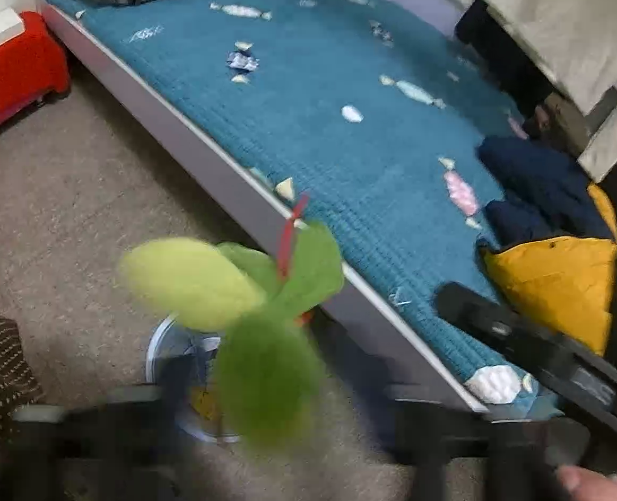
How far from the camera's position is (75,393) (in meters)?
0.563

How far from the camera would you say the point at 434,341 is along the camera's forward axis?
0.421 m

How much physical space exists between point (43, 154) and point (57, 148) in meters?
0.053

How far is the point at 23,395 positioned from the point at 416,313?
480 mm

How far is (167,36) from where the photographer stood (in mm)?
556

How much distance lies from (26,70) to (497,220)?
4.569ft

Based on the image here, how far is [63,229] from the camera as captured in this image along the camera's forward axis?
2.341 feet

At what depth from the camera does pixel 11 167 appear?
71.6cm

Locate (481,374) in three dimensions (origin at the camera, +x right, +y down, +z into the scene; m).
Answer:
(0.259, 0.180, 0.407)

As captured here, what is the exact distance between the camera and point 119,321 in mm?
676

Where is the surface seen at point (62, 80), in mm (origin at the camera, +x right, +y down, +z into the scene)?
(-881, -634, 818)

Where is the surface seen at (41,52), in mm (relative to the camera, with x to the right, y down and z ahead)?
(-861, -672, 653)

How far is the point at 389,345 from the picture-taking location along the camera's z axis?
0.477 meters

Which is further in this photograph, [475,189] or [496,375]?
[475,189]

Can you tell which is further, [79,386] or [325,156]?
[79,386]

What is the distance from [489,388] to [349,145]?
0.448m

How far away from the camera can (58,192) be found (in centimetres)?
74.8

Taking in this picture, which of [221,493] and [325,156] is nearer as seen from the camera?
[325,156]

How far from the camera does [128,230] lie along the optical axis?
77.6cm

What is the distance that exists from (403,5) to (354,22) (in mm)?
508

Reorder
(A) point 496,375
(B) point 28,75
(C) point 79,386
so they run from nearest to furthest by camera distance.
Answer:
1. (A) point 496,375
2. (C) point 79,386
3. (B) point 28,75

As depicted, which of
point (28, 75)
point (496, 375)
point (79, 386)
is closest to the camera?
point (496, 375)

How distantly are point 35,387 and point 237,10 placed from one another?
0.927 m
